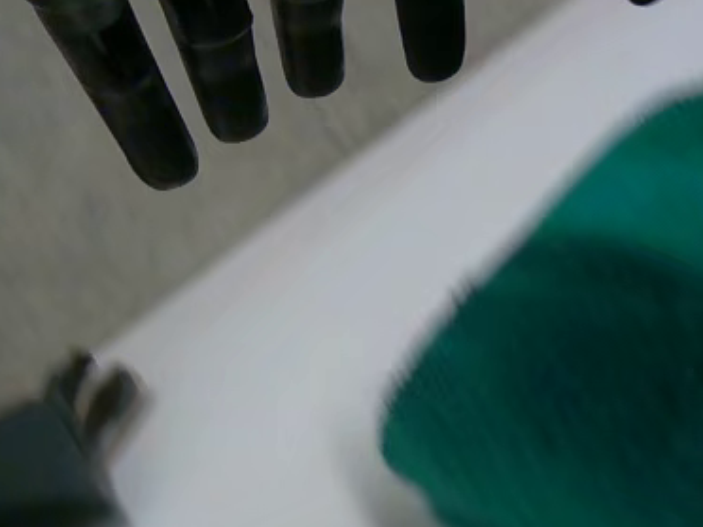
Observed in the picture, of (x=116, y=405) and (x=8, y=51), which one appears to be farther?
(x=8, y=51)

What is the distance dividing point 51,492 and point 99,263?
1.233ft

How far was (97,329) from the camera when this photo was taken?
2.226 ft

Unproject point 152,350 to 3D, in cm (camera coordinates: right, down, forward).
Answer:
(-14.4, 6.5, 56.3)

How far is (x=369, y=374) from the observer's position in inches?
12.34

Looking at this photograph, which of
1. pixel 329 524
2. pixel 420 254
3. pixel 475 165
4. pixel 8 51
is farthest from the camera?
pixel 8 51

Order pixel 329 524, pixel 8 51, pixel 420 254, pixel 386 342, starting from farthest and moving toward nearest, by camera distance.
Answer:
pixel 8 51 → pixel 420 254 → pixel 386 342 → pixel 329 524

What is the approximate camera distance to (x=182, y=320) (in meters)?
0.58

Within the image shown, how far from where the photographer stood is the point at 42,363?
2.209 feet

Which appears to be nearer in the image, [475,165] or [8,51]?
[475,165]

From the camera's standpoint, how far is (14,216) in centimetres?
64.5

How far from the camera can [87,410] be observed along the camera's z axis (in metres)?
0.43

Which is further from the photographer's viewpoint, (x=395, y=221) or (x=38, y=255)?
(x=38, y=255)

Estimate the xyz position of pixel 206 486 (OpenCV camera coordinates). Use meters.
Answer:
(-0.061, 0.096, 0.319)

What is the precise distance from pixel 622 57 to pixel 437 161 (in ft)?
0.44

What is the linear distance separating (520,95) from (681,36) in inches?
5.02

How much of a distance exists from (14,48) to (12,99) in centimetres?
3.8

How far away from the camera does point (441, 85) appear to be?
703 millimetres

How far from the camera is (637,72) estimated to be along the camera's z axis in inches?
16.39

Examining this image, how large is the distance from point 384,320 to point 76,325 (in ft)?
1.35

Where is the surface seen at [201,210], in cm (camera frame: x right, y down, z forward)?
(-12.8, -4.4, 67.8)

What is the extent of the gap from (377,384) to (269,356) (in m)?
0.11

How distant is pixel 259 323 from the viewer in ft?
1.49
